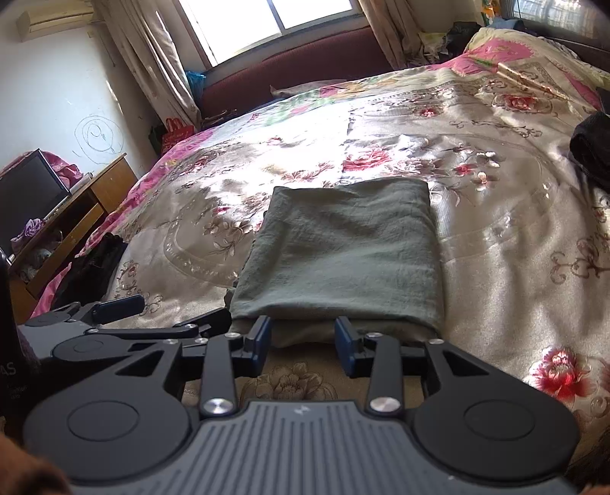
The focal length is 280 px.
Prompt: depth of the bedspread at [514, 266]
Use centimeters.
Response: 21.4 cm

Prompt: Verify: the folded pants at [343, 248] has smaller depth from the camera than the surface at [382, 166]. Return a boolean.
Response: true

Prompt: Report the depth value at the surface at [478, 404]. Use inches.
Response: 2.0 in

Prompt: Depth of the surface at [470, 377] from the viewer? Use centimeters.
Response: 6.1 cm

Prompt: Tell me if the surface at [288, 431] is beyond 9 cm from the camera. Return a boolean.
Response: false

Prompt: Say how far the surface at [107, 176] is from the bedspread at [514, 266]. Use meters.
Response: 1.800 m

